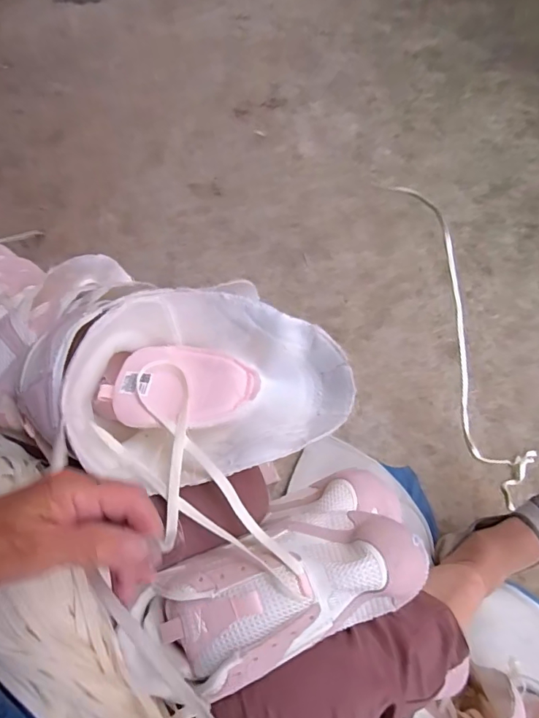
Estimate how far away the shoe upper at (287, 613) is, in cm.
38.6
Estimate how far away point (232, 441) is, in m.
0.375
